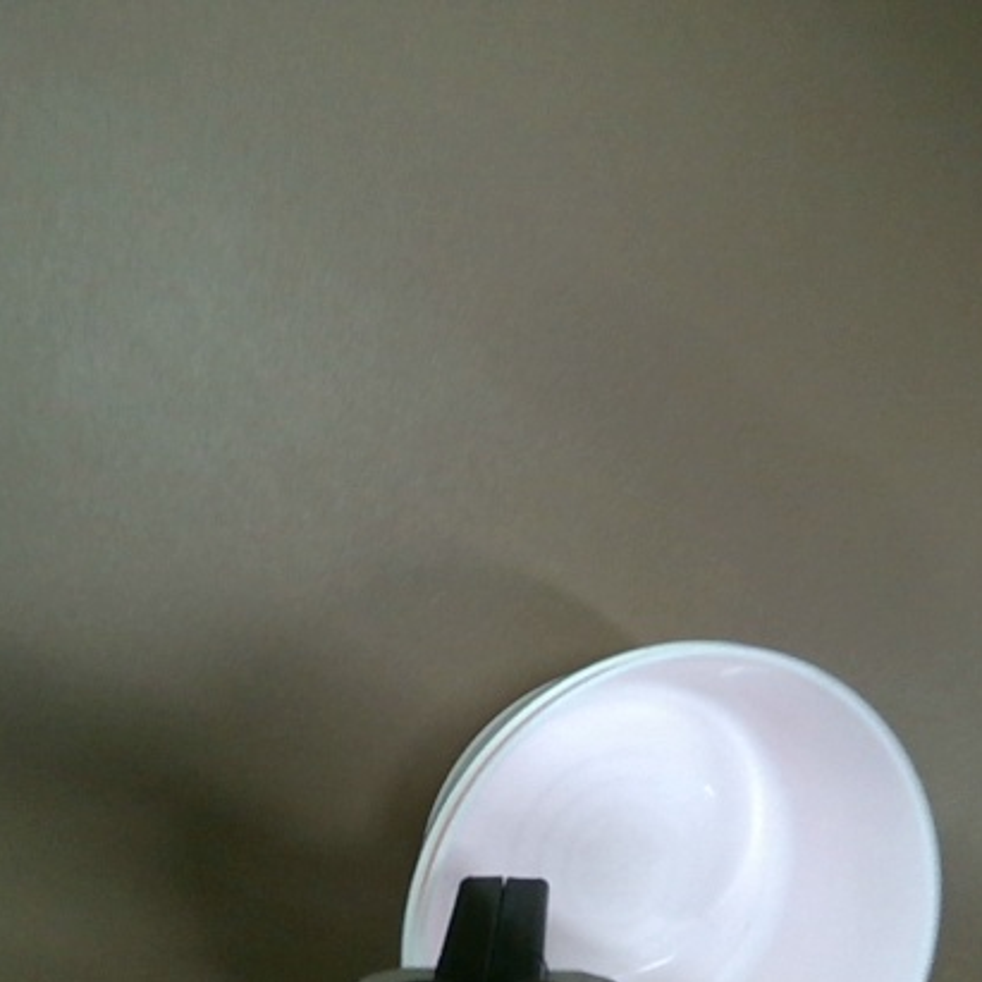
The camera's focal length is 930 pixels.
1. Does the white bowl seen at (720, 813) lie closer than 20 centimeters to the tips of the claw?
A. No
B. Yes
B
